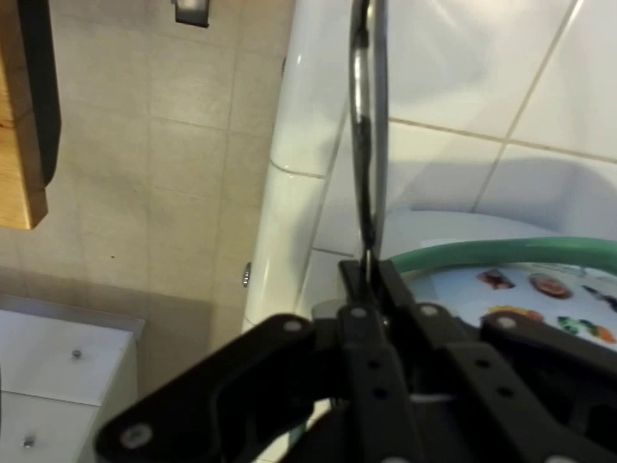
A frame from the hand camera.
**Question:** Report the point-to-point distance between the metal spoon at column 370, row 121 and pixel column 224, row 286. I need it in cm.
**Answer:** 161.8

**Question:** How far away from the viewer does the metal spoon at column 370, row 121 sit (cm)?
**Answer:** 14.8

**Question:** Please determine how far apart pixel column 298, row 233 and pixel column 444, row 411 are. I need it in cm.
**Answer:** 26.7

